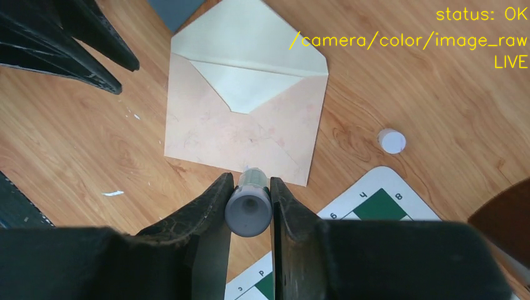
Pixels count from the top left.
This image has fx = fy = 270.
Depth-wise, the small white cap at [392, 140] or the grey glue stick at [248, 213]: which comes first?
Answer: the grey glue stick
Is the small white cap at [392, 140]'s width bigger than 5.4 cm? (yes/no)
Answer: no
